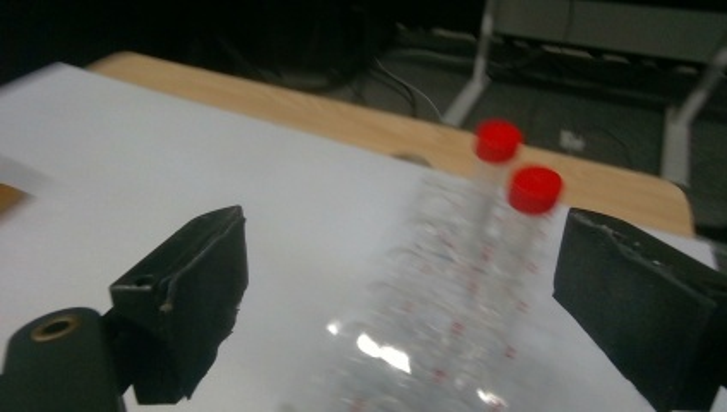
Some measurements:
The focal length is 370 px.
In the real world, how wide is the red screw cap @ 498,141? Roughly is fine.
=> 19 millimetres
